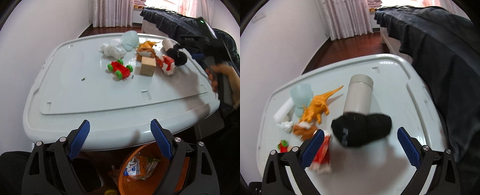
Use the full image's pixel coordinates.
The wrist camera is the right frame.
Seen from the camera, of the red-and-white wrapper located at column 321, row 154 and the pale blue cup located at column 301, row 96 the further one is the pale blue cup.
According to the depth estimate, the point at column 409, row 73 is 207 mm from the camera.
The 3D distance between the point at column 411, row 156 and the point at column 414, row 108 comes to 125 mm.
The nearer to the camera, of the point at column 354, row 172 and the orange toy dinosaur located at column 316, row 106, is the point at column 354, row 172.
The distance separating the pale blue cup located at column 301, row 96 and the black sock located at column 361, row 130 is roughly 171 mm.
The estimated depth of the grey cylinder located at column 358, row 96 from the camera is 154 mm.
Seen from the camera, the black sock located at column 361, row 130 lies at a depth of 123 mm.
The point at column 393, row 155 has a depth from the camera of 133 mm.
